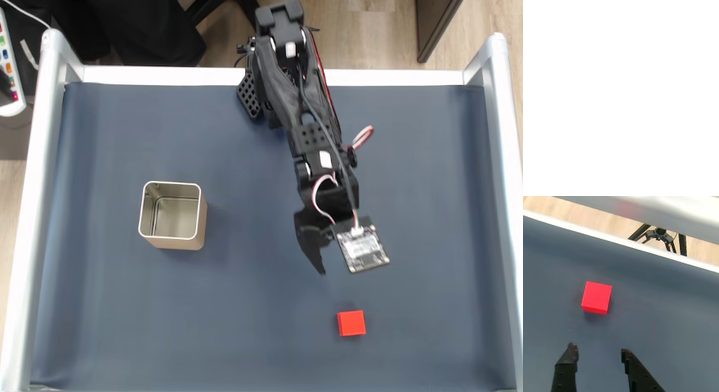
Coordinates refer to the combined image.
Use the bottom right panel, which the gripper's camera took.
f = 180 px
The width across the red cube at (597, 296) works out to 0.03m.
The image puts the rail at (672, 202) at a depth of 0.16m.
